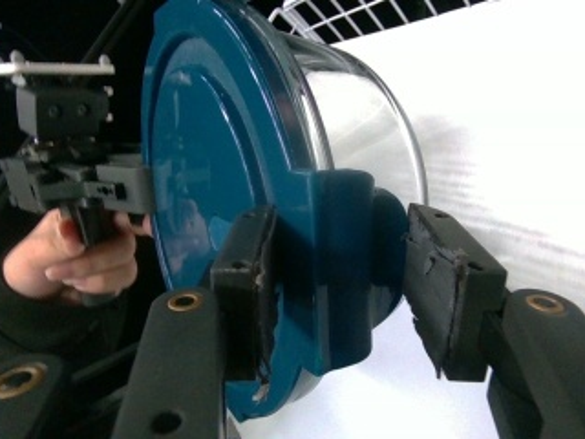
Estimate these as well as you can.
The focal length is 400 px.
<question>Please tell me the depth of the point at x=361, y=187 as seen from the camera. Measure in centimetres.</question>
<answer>8.9 cm.</answer>
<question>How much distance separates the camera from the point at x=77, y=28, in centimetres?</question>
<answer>113.8 cm.</answer>
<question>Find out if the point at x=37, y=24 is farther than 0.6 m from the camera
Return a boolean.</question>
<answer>True</answer>
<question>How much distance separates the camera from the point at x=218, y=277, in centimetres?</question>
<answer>6.8 cm.</answer>
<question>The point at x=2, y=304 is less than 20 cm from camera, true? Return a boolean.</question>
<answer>False</answer>
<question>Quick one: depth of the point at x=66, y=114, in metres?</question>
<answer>0.258 m.</answer>
